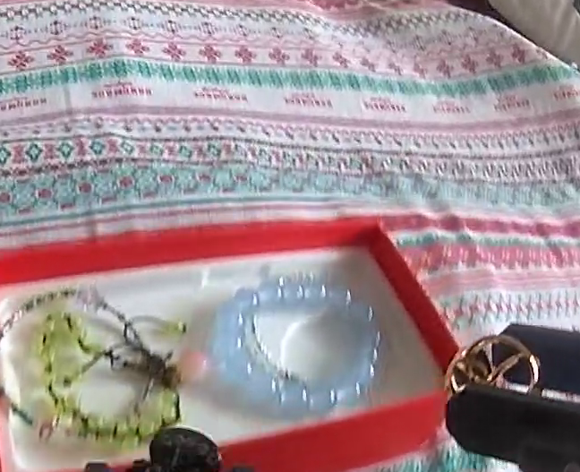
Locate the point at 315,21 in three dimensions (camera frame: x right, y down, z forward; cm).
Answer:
(3.1, -19.9, 48.7)

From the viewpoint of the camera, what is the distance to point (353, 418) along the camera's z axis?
0.177m

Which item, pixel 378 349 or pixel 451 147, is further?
pixel 451 147

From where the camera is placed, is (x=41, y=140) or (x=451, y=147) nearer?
(x=41, y=140)

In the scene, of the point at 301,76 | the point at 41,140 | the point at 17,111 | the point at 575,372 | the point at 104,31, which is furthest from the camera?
the point at 301,76

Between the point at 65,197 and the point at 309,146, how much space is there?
0.588 ft

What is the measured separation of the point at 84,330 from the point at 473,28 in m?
0.488

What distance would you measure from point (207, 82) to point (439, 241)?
0.649ft

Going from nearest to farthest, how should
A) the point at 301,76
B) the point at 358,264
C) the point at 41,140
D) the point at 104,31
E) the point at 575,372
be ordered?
the point at 575,372, the point at 358,264, the point at 41,140, the point at 104,31, the point at 301,76

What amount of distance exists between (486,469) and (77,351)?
7.59 inches

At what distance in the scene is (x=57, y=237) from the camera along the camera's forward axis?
26.0cm

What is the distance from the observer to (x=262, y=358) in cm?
20.6

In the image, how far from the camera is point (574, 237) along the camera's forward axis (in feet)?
1.385

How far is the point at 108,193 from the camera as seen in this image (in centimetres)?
28.2

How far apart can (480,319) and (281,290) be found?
0.139 m

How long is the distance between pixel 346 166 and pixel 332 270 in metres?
0.151

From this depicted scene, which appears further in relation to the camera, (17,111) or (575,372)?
(17,111)

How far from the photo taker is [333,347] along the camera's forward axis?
22.4 centimetres

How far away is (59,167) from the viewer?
282mm

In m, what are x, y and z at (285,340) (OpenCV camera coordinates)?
(-0.002, 0.042, 0.221)

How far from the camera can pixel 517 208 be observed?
1.378 ft

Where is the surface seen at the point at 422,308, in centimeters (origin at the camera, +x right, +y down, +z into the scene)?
(5.8, 2.9, 23.5)

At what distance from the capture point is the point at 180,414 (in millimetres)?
179
